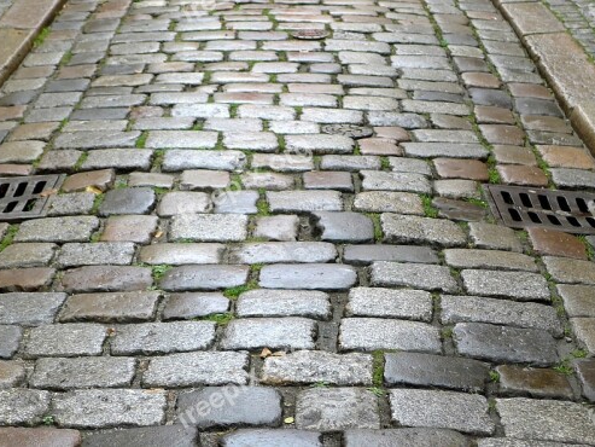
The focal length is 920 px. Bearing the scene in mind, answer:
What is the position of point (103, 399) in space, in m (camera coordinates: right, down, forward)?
(-0.63, 0.57, 2.98)

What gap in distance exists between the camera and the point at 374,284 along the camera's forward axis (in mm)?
3651

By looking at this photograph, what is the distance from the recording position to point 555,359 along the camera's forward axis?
3.27m

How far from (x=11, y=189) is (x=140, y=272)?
1.13m

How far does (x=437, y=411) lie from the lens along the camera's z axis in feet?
9.72

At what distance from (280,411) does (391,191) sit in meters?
1.73

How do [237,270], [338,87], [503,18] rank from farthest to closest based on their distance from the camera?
[503,18] → [338,87] → [237,270]

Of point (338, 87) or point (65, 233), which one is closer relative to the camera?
point (65, 233)

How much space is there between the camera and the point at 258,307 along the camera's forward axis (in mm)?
3468

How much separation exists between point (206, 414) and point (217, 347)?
381 millimetres

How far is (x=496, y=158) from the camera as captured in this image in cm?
484

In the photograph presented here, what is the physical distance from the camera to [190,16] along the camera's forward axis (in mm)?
7212

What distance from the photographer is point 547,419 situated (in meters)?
2.96

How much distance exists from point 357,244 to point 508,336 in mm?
840

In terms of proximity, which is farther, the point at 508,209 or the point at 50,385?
the point at 508,209

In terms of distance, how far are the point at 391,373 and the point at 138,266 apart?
1.21 m

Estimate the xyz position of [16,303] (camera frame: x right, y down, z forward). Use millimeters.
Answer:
(-1087, 310, 3529)

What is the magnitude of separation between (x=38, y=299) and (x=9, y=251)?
17.5 inches

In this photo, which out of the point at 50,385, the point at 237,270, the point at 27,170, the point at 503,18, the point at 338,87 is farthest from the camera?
the point at 503,18

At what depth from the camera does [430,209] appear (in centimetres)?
427

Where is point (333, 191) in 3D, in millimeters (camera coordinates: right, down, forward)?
(173, -153, 4400)

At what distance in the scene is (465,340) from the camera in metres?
3.32

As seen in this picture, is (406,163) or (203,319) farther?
(406,163)
